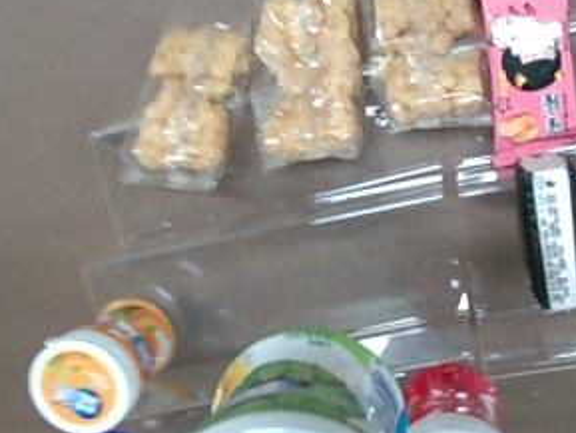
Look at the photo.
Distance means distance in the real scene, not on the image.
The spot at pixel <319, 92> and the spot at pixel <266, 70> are 4.7 cm apart.
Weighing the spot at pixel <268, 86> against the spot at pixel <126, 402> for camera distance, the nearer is the spot at pixel <126, 402>.
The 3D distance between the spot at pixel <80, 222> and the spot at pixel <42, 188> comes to 3.7 cm.
